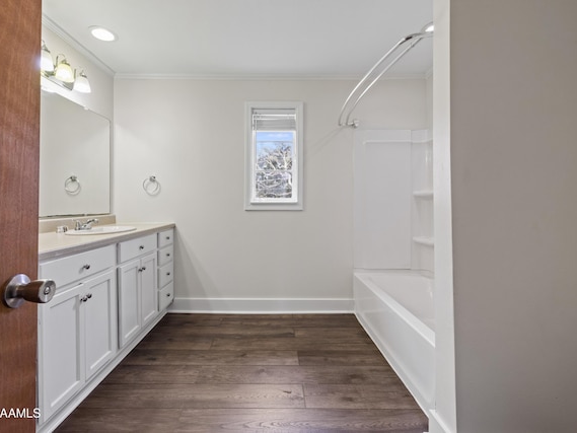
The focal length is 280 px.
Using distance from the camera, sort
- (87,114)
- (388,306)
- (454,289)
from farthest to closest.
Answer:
(87,114)
(388,306)
(454,289)

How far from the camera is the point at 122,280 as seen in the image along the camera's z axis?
5.75ft

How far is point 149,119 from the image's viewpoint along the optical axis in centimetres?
265

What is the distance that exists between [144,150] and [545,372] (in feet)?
10.0

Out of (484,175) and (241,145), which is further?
(241,145)

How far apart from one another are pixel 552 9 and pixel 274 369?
2103mm

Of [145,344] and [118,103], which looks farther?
[118,103]

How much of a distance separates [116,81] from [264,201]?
1.85m

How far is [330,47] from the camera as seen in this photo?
2.27 metres

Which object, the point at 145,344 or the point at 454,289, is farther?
the point at 145,344

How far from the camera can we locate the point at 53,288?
0.50 m

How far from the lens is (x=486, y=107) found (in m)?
0.99

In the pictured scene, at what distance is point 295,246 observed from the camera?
9.07 ft

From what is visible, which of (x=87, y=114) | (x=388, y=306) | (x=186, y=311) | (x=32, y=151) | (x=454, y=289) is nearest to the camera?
(x=32, y=151)

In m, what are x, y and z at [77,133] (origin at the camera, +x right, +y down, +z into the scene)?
(-1.70, -0.67, 2.16)

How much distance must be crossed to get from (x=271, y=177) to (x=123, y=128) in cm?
152

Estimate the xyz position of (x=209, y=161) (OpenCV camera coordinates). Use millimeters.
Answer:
(-780, -536, 2692)

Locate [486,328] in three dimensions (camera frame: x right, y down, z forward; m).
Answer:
(0.68, 0.38, 1.00)

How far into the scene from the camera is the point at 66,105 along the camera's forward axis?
2.03 meters

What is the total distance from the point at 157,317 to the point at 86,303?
3.57 ft

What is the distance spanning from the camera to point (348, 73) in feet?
8.89

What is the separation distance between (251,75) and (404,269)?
2.40m

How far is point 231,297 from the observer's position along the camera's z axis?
8.90ft
